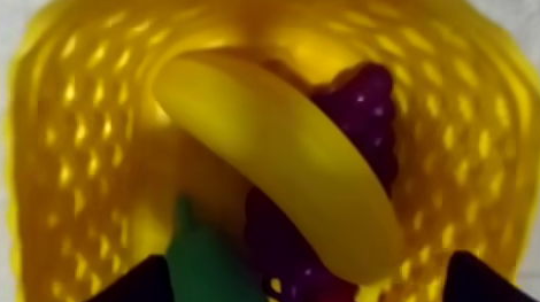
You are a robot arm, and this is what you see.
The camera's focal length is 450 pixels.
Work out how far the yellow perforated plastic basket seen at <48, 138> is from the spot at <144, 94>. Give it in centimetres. ~7.2 cm.
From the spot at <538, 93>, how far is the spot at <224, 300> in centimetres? ~15.4 cm.
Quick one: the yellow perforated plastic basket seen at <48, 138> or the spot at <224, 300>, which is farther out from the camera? The spot at <224, 300>.
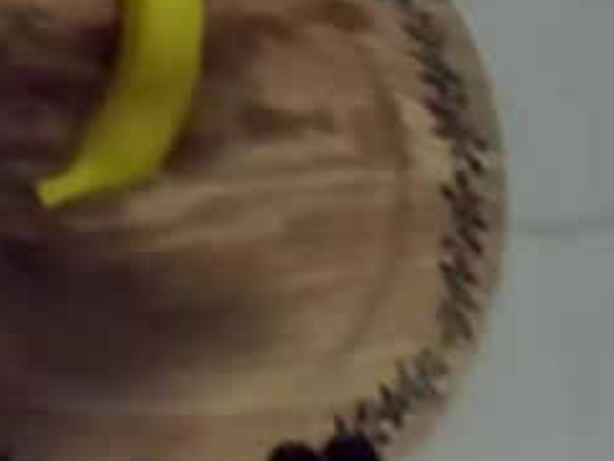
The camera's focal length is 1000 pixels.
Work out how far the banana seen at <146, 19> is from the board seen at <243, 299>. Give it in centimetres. ~11.9 cm.
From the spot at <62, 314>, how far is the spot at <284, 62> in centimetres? ~14.2 cm.
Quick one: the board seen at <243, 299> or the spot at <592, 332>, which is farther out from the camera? The spot at <592, 332>.
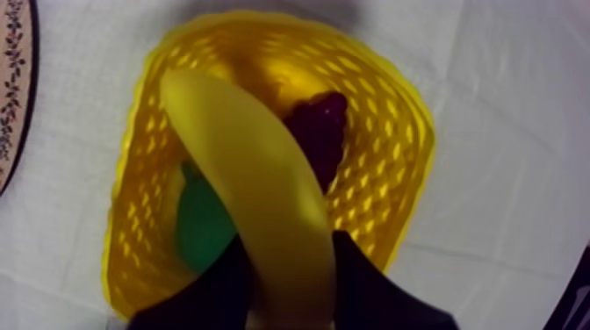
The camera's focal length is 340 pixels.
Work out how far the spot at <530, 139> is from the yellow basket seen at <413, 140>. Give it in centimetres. ~24.5 cm.
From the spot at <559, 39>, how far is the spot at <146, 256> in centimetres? ~51.4 cm.
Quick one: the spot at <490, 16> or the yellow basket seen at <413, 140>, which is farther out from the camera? The spot at <490, 16>.
